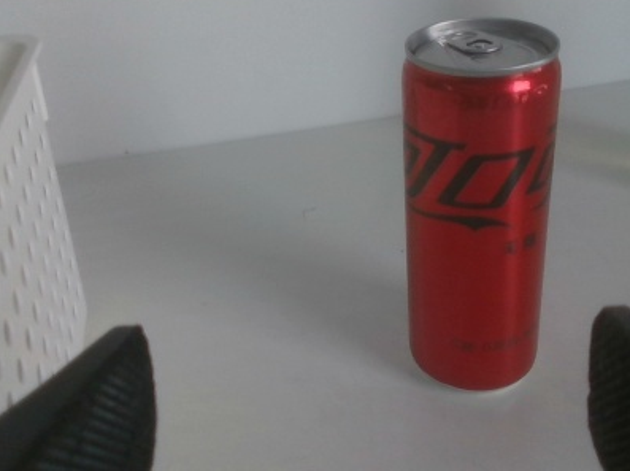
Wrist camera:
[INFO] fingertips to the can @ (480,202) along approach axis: 13.4 cm
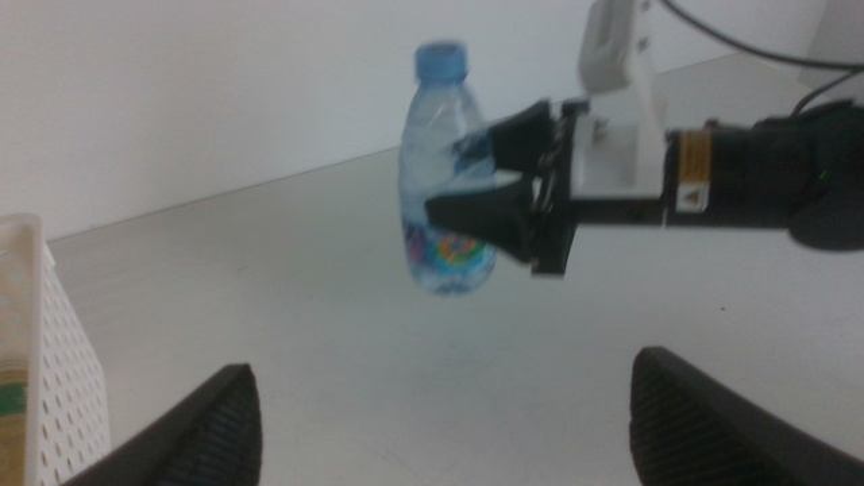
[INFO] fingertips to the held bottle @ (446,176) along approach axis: 27.3 cm
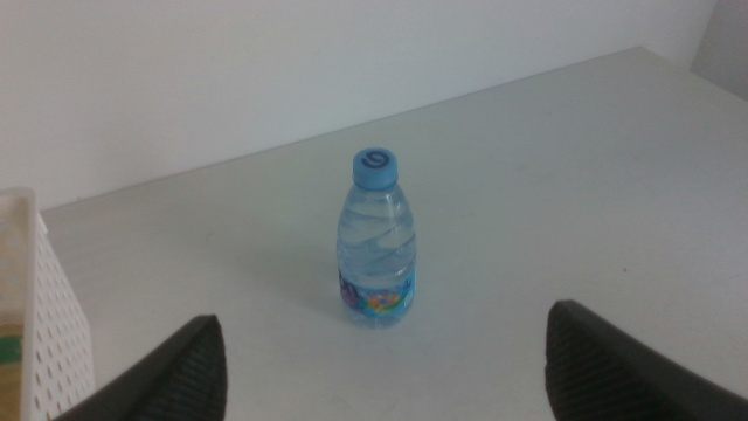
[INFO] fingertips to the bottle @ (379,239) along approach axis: 26.8 cm
